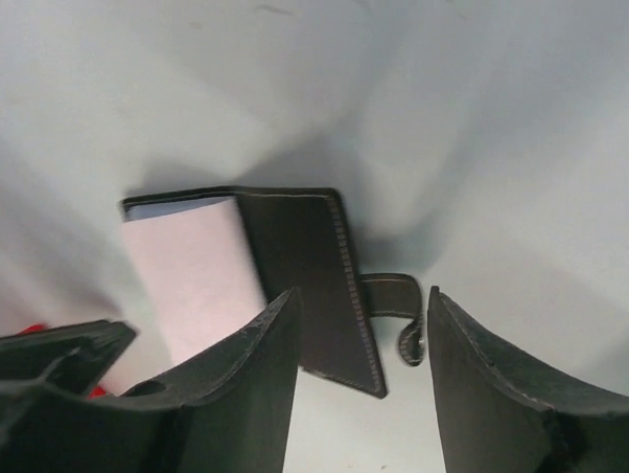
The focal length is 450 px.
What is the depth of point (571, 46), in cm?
14.9
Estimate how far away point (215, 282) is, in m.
0.236
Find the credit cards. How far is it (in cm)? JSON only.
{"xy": [194, 270], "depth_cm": 23.5}
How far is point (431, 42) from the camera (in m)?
0.165
